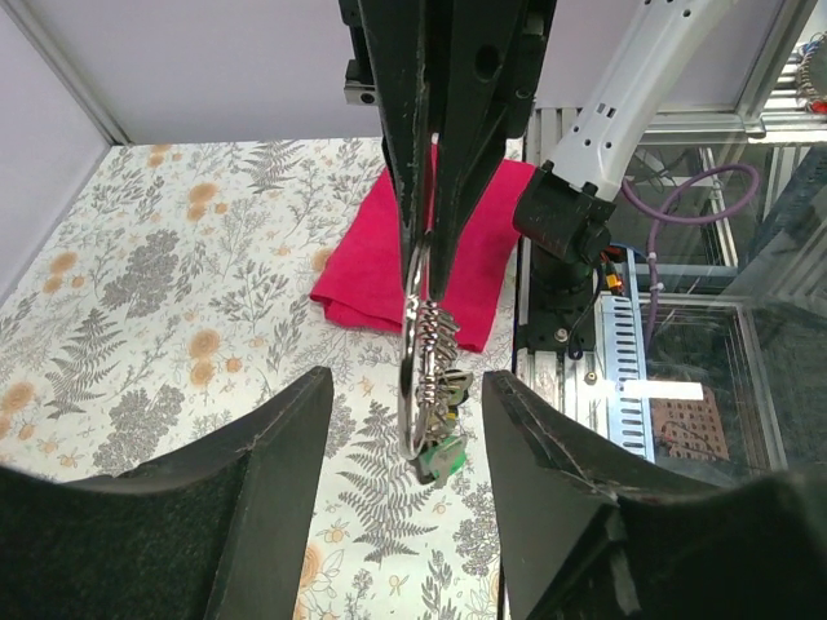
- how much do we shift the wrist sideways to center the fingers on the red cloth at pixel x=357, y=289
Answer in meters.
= left by 0.065
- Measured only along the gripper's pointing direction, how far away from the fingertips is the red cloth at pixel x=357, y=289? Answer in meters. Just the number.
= 0.322
